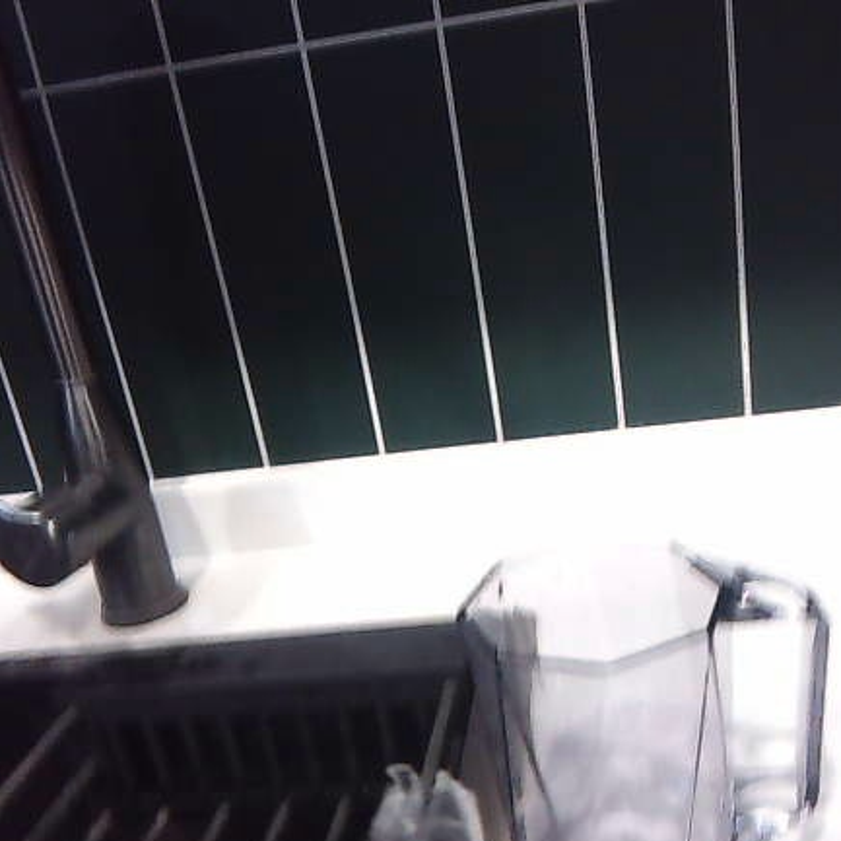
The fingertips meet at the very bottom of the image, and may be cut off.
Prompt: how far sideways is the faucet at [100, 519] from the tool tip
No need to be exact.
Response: left: 21 centimeters

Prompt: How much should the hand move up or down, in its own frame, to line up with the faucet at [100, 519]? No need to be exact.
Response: down: 19 centimeters

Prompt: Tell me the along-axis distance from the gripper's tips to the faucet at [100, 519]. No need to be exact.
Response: 32 centimeters

